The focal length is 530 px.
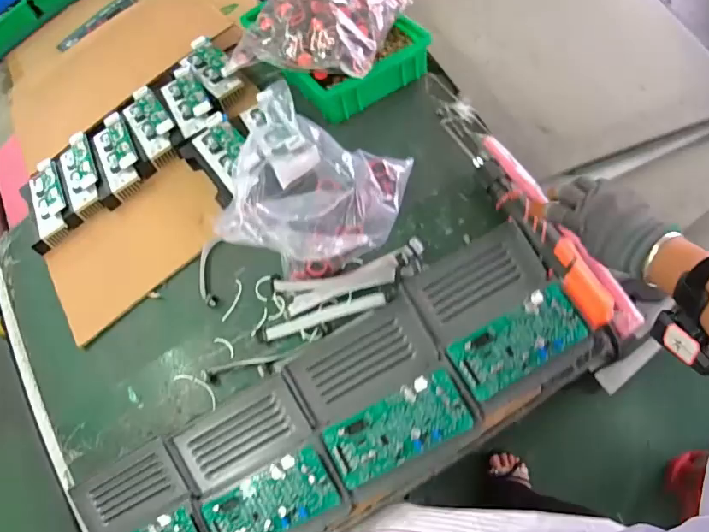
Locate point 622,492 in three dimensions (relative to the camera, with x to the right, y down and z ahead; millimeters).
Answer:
(710, 563, 1148)

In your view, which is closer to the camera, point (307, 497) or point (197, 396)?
point (307, 497)

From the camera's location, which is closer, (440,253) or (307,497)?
(307,497)

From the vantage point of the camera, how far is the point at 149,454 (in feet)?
1.738

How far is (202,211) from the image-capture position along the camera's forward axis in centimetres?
67.4

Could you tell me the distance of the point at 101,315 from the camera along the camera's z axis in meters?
0.631

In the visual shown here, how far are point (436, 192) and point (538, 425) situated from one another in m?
0.795

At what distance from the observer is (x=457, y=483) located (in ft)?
3.830

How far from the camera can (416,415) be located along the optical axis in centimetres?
49.7

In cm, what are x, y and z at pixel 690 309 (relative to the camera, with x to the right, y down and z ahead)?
(27.0, 2.4, 36.0)

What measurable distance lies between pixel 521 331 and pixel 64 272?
60.1 cm

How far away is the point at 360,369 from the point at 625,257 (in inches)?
11.41

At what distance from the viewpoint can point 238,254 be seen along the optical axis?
64.9 cm

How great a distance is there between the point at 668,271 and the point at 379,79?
1.439ft

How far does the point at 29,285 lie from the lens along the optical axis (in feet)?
2.213

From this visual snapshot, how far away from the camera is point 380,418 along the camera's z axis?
50.2 centimetres

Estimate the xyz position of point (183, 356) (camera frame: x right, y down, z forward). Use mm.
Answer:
(-206, 105, 604)

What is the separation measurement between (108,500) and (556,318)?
541mm

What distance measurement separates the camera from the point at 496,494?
1.141 meters

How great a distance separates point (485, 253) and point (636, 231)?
184 millimetres
